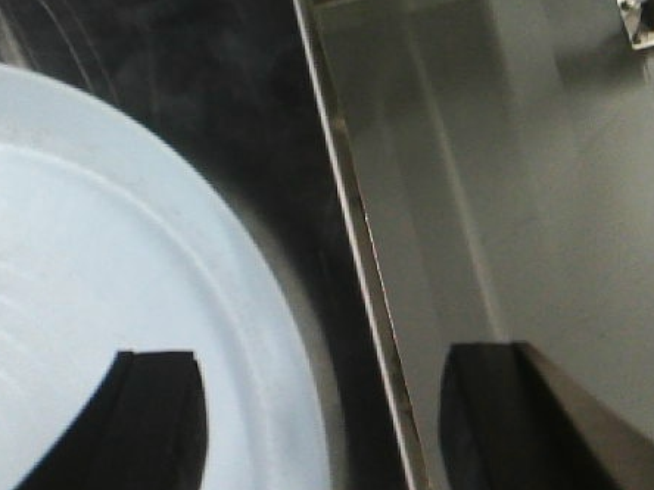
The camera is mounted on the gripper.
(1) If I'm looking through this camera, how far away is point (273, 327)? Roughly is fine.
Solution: 15 centimeters
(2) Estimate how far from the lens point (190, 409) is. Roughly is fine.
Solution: 10 centimeters
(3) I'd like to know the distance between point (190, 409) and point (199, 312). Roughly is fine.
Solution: 6 centimeters
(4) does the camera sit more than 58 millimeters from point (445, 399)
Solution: Yes
